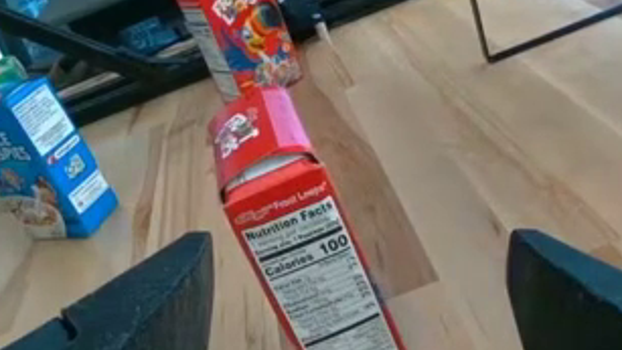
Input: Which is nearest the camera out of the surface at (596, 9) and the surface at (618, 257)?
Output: the surface at (618, 257)
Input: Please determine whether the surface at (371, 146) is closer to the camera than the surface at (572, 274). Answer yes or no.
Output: no
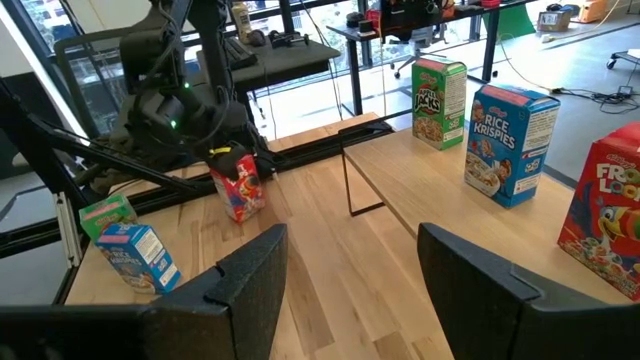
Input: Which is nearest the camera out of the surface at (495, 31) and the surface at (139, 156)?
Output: the surface at (139, 156)
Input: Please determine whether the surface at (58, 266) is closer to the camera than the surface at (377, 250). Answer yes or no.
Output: no
